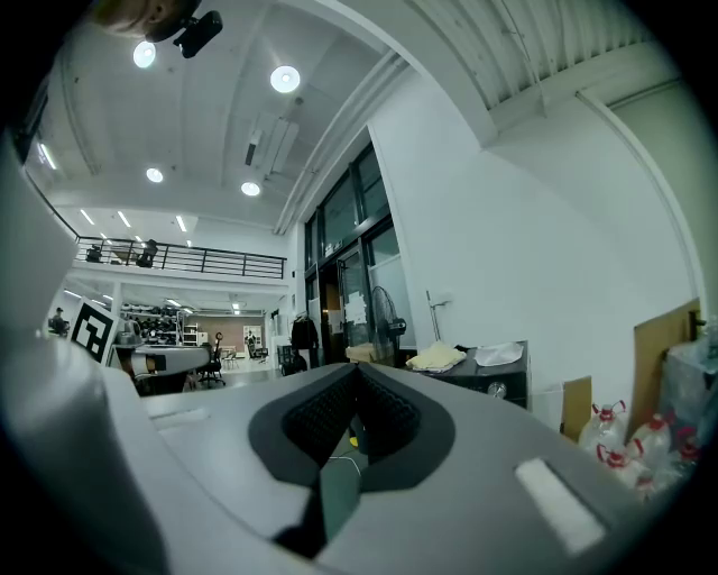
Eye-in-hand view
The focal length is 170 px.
Prompt: What depth would a depth sensor at the camera report for the spot at pixel <290, 274>? Report lengths in centimetres. Leave out the unit.
Response: 510

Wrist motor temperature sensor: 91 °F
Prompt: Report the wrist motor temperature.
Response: The wrist motor temperature is 91 °F.

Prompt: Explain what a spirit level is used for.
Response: A spirit level is used to check whether a surface is perfectly horizontal or vertical.

Prompt: Can you tell how far the spot at pixel <278, 328> is from the camera? Report lengths in centimetres. Leave out the unit.
Response: 482

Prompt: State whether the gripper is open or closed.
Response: Closed, with fingertips together

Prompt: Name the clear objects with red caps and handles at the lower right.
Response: They are large clear plastic bottles.

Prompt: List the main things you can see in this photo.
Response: In view are gripper fingers, a standing fan, plastic bottles, cardboard, a black-and-white marker, a balcony railing, office chairs and ceiling lights.

